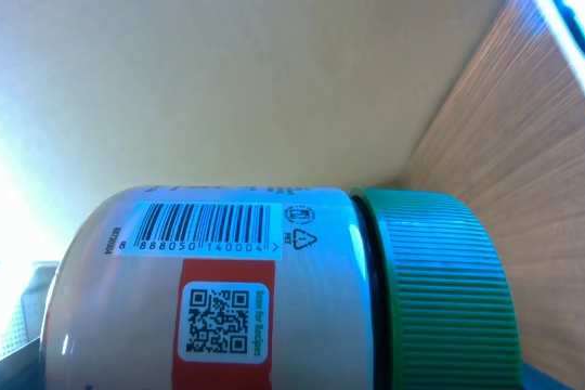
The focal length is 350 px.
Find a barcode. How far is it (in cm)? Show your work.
Location: (179, 226)
Endpoints: (132, 228), (280, 228)
Span in pixels = 280 − 132 = 148 px
Actual span ≈ 2.9 cm
Depth = focal length × actual span ÷ span in pixels = 350 × 2.9 ÷ 148 = 6.9 cm
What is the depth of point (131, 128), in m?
0.270
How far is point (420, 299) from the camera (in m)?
0.062
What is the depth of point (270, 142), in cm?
38.0
